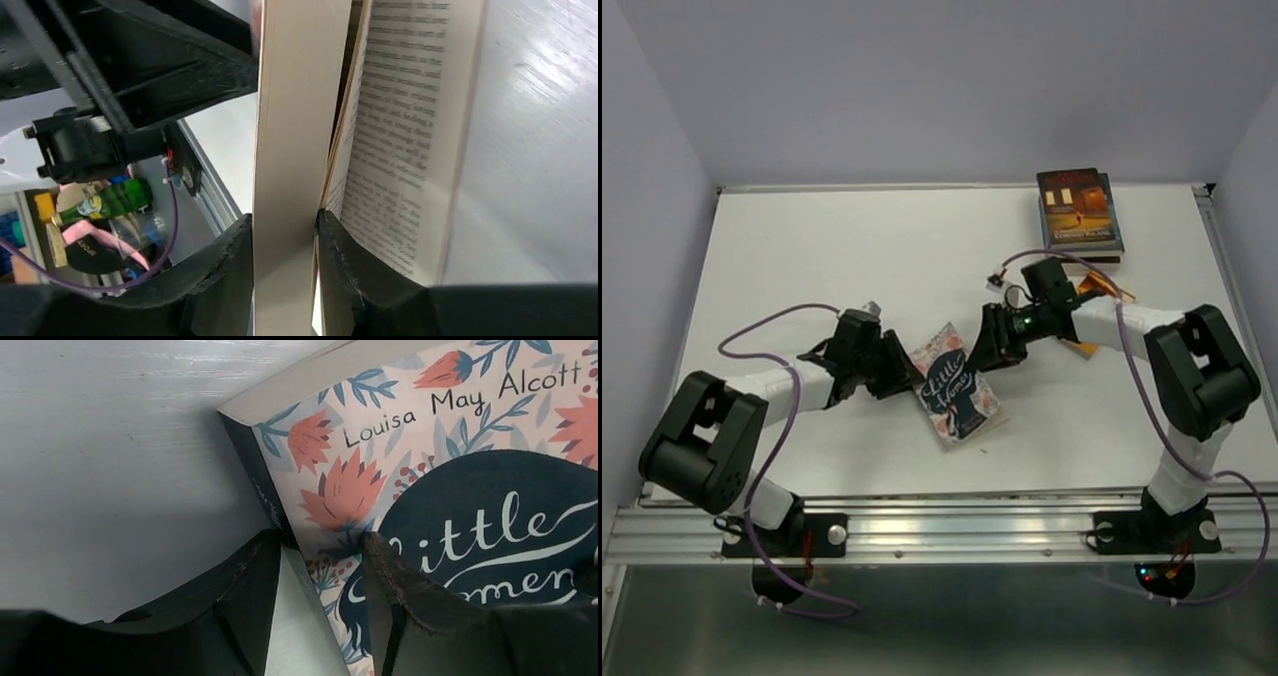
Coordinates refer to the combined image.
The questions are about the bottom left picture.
**Question:** Is the cover at column 490, row 447 positioned to the left or right of the gripper in this frame?
A. left B. right
**Answer:** B. right

**Question:** Is the gripper going to be short of the cover at column 490, row 447 even after moving 1 cm in the direction it points?
A. Yes B. No
**Answer:** A. Yes

